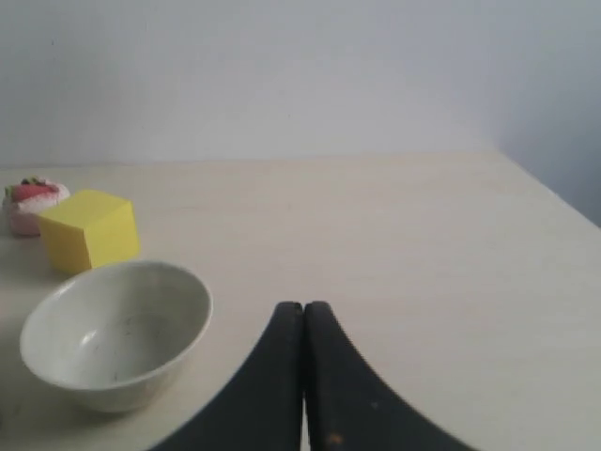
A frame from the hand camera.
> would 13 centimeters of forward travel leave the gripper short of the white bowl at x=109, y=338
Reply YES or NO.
YES
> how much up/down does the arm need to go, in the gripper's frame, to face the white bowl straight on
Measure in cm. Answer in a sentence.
Measured in the wrist cam image, the white bowl's vertical distance from the end effector's aim line is 14.9 centimeters down.
